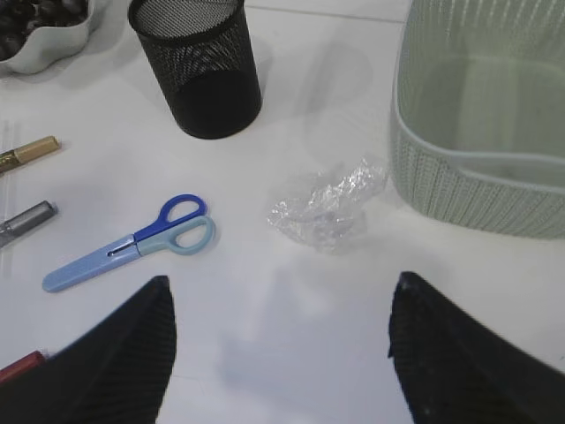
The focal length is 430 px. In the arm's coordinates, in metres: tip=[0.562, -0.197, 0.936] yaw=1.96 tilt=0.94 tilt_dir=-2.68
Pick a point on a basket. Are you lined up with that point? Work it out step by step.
Basket: pixel (478, 117)
Where the gripper would land if lowered straight down: (301, 367)
Offset right in the picture: about 0.147 m
Offset up in the picture: about 0.185 m
Picture right, in the arm's axes = (cos(yaw), sin(yaw)) = (cos(1.96), sin(1.96)) = (-0.379, 0.925)
Picture up, in the arm's axes = (-sin(yaw), cos(yaw)) = (-0.925, -0.379)
Move = offset right * picture right + offset up * picture up = 0.147 * (-0.379, 0.925) + 0.185 * (-0.925, -0.379) = (-0.227, 0.066) m
Goal = tip + move = (0.562, -0.197) + (-0.227, 0.066) = (0.335, -0.131) m
Length of the move = sqrt((-0.227)^2 + 0.066^2) = 0.236 m
Lined up (within 0.02 m)? 0.236 >= 0.02, so no
